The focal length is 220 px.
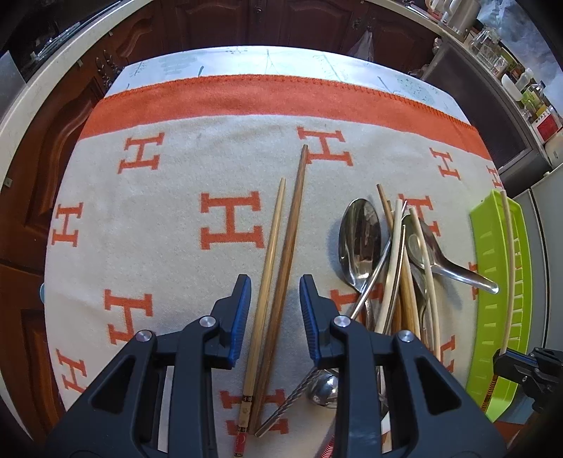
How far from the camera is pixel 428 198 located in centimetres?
18.4

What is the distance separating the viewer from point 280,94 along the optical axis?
0.681ft

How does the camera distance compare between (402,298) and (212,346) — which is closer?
(212,346)

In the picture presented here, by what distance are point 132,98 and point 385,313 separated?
0.34 m

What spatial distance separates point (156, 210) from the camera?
0.499 ft

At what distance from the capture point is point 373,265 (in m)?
0.14

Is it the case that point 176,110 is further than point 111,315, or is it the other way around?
point 176,110

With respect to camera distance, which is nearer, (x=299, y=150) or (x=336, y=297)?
(x=336, y=297)

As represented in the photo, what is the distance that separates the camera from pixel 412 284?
0.14 m

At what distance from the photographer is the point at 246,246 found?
0.15m

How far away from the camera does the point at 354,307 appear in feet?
0.46

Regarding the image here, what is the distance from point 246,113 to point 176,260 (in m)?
0.15

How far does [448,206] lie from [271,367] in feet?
0.77

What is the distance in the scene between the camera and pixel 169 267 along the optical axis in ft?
0.46

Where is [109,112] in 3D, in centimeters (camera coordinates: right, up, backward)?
(-20.7, 13.5, -18.4)

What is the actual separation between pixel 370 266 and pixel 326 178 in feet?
0.26

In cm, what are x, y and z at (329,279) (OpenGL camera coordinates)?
(3.8, -4.2, -14.8)

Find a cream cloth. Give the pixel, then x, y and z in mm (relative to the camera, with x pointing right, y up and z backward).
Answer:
(169, 211), at (-83, 7, -153)
